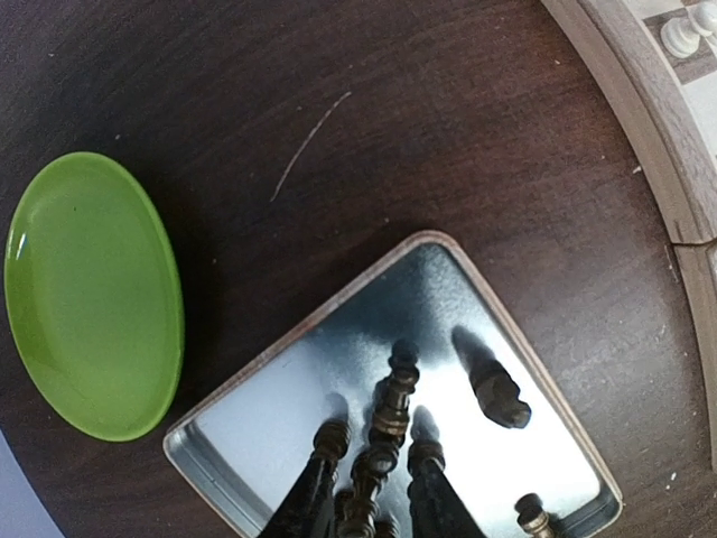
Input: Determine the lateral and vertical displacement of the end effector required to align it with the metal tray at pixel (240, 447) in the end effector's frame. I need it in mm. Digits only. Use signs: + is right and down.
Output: (-64, 55)
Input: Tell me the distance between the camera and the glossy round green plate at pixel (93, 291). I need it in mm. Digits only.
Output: 164
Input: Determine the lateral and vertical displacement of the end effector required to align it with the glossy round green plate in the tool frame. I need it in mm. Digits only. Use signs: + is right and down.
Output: (-148, -13)
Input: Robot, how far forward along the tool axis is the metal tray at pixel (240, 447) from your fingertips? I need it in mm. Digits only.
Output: 52
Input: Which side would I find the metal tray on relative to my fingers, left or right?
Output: left
